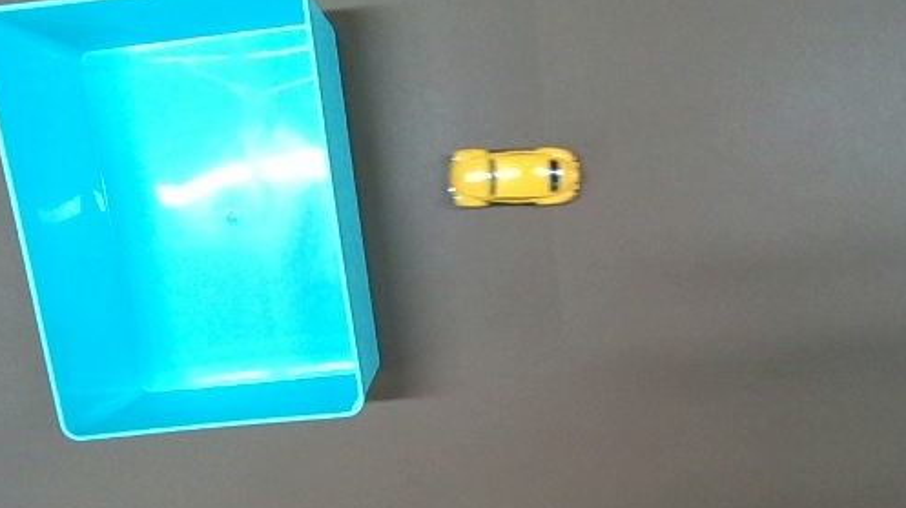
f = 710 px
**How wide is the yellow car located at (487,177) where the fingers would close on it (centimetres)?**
4.2 centimetres

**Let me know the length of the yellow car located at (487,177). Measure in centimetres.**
10.8 centimetres

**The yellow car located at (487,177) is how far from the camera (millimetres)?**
572 millimetres

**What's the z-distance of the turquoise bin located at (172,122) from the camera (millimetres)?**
598 millimetres

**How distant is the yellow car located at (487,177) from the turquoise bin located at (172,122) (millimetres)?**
276 millimetres

